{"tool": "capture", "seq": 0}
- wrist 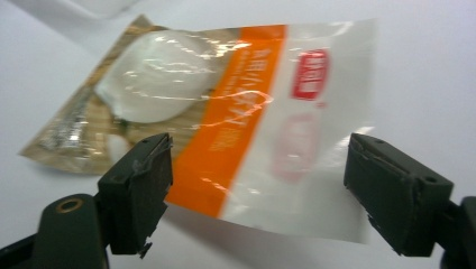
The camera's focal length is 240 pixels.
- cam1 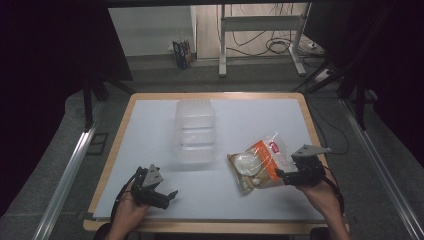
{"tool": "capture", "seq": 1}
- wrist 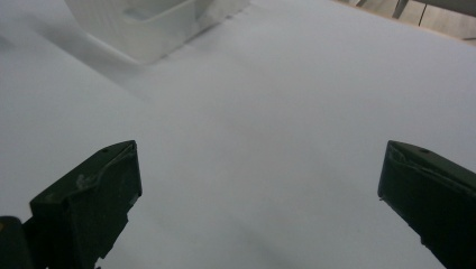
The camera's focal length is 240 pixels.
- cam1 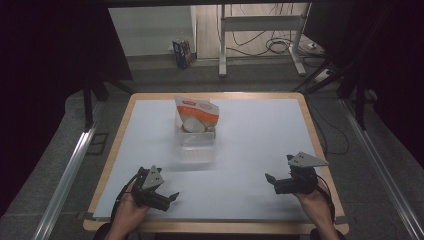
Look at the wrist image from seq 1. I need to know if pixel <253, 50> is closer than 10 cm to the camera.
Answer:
no
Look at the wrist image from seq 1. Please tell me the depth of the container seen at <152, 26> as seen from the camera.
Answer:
23.4 cm
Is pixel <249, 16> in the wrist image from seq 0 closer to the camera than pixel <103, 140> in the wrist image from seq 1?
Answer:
no
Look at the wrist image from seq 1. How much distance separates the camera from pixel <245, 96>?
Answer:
24.4 cm
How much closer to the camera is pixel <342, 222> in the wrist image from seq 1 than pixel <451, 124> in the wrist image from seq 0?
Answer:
2.9 cm
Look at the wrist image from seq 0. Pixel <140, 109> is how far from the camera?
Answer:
16.8 cm
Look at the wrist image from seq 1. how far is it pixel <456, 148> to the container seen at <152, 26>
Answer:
29.7 cm
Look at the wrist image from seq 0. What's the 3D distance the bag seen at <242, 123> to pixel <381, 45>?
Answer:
18.0 cm
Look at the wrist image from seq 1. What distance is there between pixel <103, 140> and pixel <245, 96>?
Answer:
13.4 cm
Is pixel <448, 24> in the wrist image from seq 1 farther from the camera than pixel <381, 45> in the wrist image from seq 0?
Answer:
yes
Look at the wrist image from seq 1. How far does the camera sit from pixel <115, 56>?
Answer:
27.7 cm
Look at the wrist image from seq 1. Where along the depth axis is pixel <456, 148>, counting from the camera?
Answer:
21.0 cm
